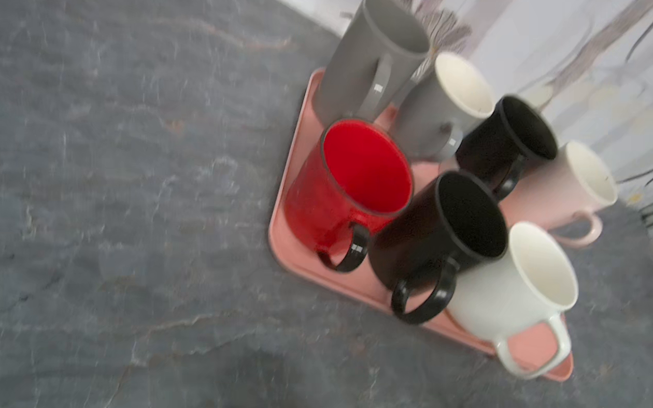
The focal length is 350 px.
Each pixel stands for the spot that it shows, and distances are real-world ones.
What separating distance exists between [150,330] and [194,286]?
44 mm

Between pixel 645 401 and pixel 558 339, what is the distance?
0.944 feet

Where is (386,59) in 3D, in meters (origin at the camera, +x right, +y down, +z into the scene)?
(0.052, -0.120, 0.337)

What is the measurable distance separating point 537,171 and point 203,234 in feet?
1.317

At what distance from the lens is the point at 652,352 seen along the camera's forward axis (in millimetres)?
529

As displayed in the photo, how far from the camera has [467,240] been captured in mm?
341

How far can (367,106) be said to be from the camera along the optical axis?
0.339 m

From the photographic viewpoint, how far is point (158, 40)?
363 mm

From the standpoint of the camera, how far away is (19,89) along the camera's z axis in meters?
0.266

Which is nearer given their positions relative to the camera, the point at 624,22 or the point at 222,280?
the point at 222,280

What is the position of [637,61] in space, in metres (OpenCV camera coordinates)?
(0.459, -0.194, 0.593)

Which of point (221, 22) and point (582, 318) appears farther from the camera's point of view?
point (582, 318)

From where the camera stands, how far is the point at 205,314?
252mm

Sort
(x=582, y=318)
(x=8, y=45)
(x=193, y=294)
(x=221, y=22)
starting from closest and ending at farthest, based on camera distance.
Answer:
(x=193, y=294) → (x=8, y=45) → (x=221, y=22) → (x=582, y=318)

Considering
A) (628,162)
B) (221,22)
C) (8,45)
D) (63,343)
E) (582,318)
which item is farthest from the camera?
(628,162)

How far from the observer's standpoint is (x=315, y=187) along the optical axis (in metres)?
0.273

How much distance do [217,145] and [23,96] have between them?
15.7 centimetres

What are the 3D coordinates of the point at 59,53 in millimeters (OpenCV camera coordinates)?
(-238, -125, 300)

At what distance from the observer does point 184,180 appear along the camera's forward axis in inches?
11.76

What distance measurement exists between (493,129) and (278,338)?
0.313 metres

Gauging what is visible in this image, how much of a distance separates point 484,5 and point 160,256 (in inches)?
21.35

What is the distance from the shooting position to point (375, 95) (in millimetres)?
333

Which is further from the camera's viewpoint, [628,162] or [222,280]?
[628,162]
